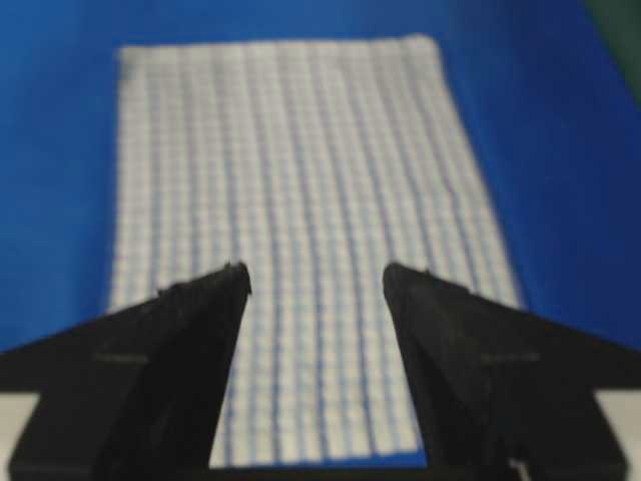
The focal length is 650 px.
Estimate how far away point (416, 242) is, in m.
0.457
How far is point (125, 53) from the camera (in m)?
0.549
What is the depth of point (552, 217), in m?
0.478
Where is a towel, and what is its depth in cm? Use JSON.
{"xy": [300, 199], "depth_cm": 47.2}
